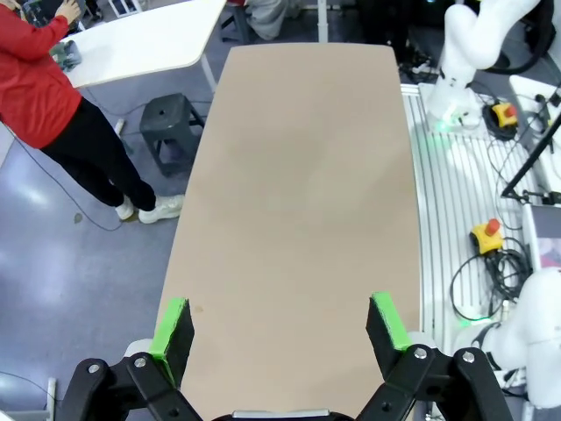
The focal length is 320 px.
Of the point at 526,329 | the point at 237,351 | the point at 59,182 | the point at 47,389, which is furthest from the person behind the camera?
the point at 59,182

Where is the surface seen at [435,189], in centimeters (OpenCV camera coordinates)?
(48.0, -8.0, 89.9)

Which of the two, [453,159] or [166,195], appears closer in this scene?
[453,159]

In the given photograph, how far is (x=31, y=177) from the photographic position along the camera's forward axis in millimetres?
2196

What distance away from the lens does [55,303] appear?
1.690 m

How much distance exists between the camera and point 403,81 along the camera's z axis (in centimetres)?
208.2

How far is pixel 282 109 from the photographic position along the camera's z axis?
3.000ft

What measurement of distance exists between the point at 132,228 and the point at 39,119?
105.3cm

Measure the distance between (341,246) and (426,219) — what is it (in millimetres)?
328

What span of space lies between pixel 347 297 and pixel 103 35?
175.7 centimetres

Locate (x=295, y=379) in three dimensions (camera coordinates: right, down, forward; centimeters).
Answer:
(3.4, 34.4, 60.9)

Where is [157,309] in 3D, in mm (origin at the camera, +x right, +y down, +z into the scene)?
(-677, 516, 1623)

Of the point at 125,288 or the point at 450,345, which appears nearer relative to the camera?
the point at 450,345

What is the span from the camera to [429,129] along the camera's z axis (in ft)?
3.247

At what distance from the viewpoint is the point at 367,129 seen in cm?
85.0

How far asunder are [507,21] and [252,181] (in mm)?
837

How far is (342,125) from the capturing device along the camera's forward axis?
864 millimetres

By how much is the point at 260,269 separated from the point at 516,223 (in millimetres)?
813

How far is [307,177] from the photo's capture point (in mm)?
806

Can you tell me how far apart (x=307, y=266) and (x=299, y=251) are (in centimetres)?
4.0

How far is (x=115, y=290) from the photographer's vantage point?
1.687m

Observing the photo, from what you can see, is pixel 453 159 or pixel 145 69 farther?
pixel 145 69

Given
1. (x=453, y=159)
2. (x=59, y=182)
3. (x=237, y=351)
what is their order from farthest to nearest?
(x=59, y=182), (x=453, y=159), (x=237, y=351)
